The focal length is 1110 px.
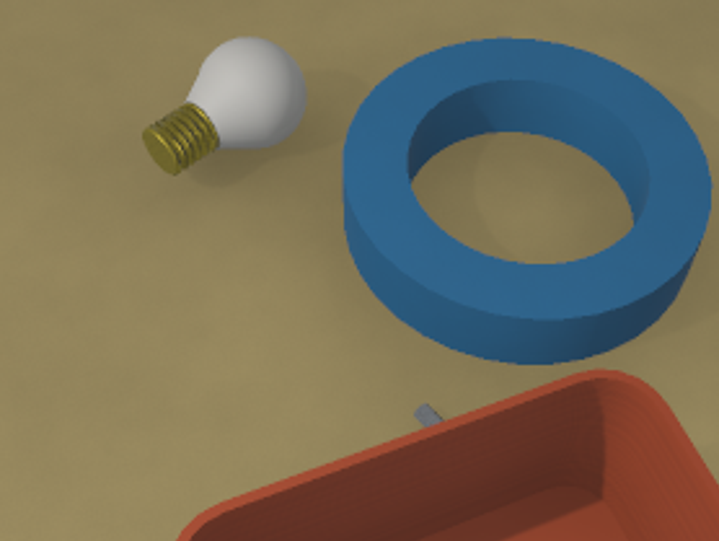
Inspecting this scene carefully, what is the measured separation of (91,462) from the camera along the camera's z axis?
0.312m

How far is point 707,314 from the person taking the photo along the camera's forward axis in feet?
1.122

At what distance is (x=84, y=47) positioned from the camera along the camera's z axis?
16.15 inches

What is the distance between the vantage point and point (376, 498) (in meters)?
0.262

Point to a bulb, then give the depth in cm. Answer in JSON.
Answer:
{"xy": [231, 104], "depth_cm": 35.7}

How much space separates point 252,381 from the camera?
32.7 cm

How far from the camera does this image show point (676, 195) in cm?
34.0

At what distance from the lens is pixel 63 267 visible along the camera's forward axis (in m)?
0.352

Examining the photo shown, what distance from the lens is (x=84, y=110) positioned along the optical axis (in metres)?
0.392
